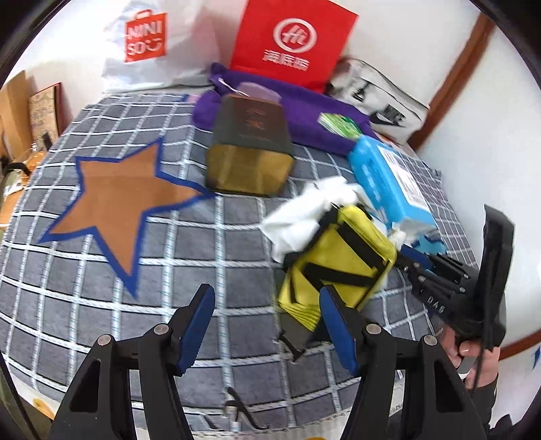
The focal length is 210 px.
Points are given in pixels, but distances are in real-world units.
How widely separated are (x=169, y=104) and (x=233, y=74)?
16.4cm

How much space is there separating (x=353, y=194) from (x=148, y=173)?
0.207 m

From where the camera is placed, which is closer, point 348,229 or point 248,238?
point 348,229

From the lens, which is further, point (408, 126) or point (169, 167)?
point (408, 126)

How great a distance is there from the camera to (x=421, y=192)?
376mm

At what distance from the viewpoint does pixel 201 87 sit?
329mm

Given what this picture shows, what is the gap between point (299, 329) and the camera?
0.158 meters

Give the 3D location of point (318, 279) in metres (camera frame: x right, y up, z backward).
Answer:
(0.039, -0.033, -0.151)

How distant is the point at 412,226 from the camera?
0.216m

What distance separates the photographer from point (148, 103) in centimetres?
25.8

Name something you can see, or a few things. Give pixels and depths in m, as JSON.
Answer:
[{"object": "white tissue", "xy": [304, 216], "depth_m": 0.169}, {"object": "bed", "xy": [101, 270], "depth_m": 0.130}]

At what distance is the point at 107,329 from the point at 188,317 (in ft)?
0.325

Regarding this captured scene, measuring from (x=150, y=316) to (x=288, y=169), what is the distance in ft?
0.569

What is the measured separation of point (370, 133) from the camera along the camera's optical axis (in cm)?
36.9

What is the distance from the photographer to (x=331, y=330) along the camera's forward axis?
0.090 m

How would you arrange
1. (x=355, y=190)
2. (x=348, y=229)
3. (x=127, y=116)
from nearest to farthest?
(x=348, y=229)
(x=355, y=190)
(x=127, y=116)

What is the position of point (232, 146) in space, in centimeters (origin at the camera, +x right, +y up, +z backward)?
(-2.9, 7.4, -16.0)

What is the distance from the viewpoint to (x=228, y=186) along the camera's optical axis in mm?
203
